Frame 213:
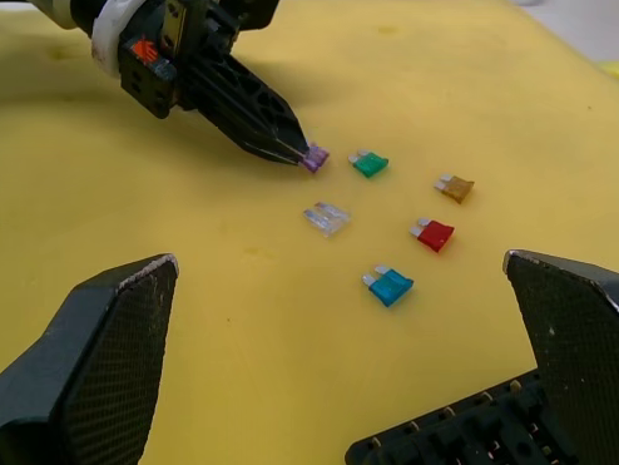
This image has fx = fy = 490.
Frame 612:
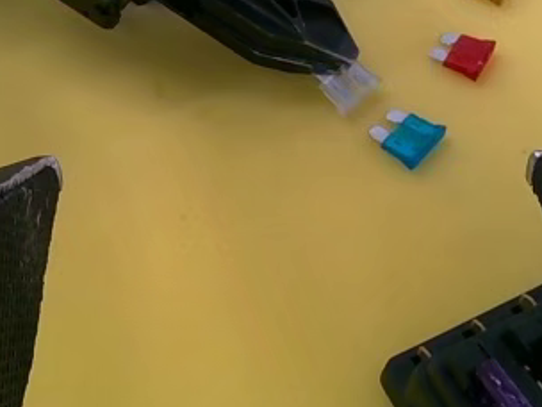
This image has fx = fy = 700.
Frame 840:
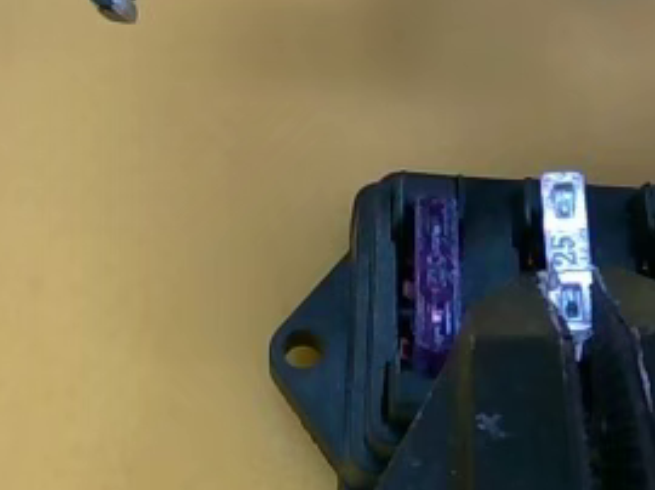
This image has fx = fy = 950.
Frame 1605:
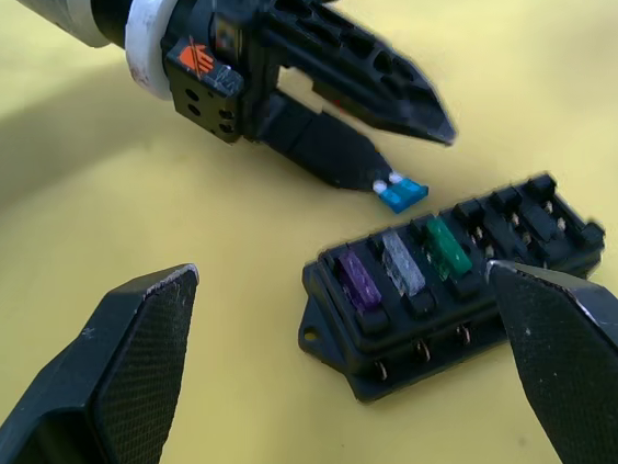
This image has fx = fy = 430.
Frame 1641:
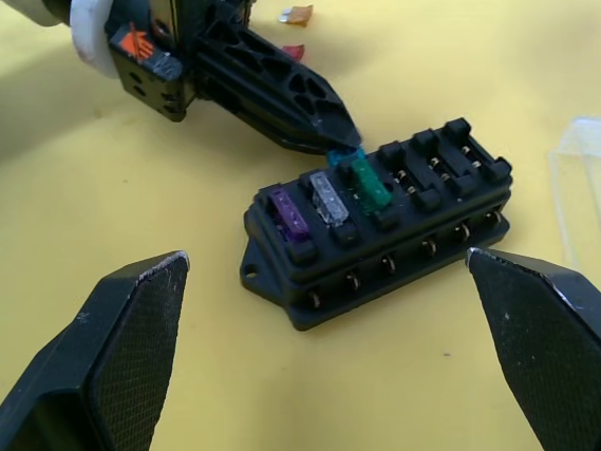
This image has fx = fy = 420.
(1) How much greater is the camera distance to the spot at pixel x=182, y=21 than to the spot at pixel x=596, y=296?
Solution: 7.7 centimeters.
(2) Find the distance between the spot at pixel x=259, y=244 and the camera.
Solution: 15.4 centimeters.
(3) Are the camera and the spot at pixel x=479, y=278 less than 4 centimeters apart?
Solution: No.
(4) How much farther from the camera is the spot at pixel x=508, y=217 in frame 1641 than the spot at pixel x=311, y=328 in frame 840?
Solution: 4.1 centimeters.
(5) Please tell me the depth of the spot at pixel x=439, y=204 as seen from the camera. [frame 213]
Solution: 28.4 centimeters.
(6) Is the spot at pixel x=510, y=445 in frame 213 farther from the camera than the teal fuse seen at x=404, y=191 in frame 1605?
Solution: No.
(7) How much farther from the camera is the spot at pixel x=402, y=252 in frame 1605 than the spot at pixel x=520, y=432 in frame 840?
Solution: 7.8 centimeters.
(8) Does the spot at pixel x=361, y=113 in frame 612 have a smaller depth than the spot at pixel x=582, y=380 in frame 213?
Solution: No.
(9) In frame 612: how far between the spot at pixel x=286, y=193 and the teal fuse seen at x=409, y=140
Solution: 4.5 centimeters.
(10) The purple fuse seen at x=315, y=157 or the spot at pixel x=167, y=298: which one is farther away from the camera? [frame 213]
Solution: The purple fuse seen at x=315, y=157.
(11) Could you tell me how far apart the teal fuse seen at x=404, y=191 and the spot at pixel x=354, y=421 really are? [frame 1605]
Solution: 9.9 centimeters.
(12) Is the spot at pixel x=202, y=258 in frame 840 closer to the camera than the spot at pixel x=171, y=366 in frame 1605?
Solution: No.
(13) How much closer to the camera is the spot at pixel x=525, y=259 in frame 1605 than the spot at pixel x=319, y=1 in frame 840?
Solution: 2.3 centimeters.
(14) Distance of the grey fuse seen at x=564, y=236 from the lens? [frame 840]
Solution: 10.6 centimeters.
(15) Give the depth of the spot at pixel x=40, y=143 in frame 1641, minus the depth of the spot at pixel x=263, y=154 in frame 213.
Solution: -8.2 centimeters.
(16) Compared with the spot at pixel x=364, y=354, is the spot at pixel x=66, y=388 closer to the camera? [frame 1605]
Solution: Yes.
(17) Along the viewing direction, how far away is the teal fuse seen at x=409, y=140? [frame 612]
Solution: 22.9 centimeters.
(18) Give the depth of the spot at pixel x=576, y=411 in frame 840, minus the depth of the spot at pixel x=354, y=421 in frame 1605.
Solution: -7.5 centimeters.
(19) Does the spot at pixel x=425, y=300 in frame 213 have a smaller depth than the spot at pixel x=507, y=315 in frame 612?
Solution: No.
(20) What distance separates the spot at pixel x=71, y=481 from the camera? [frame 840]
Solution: 13.6 centimeters.
